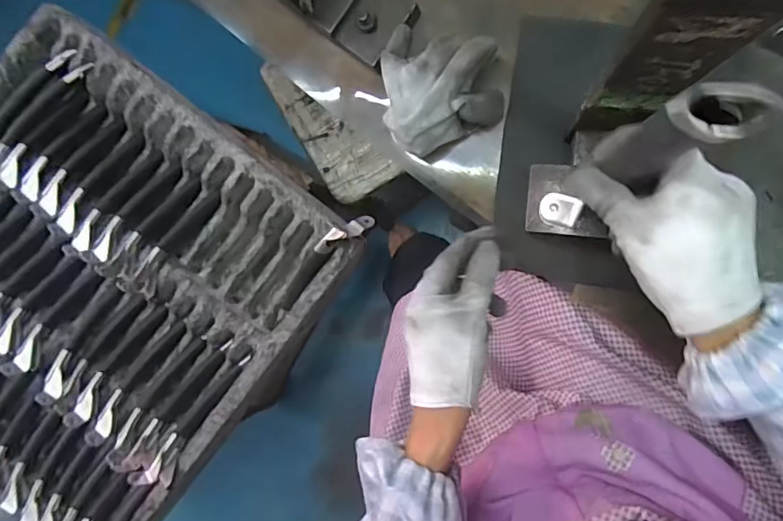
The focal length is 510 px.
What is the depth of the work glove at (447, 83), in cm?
39.4
